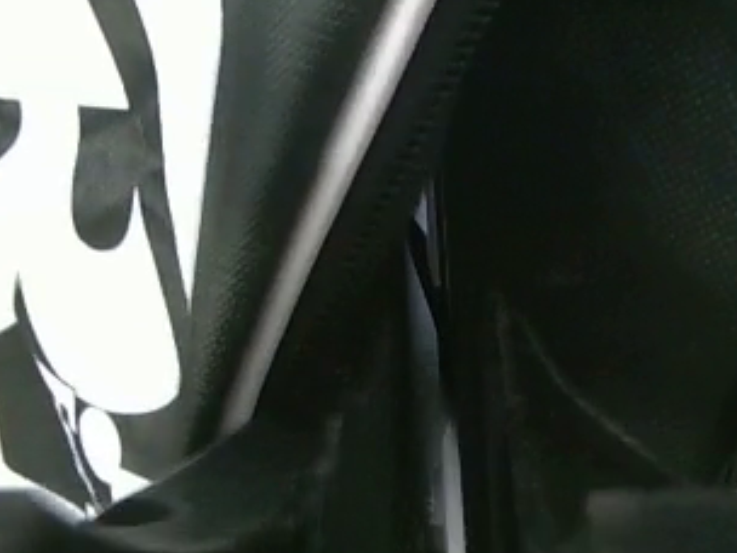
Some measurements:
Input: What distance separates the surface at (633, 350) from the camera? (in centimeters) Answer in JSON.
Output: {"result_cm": 15.3}
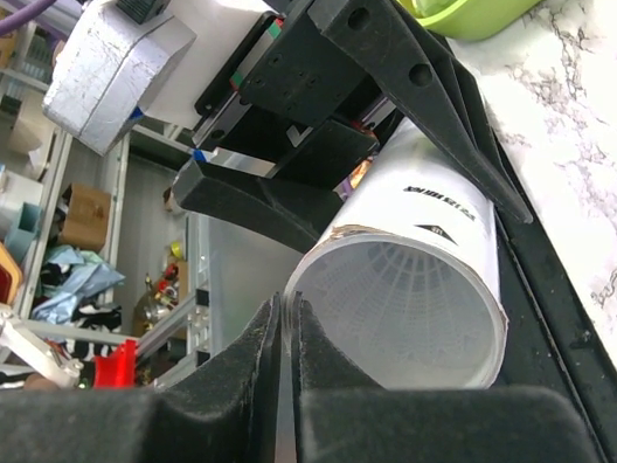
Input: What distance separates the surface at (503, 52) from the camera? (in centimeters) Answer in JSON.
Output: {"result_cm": 46.9}
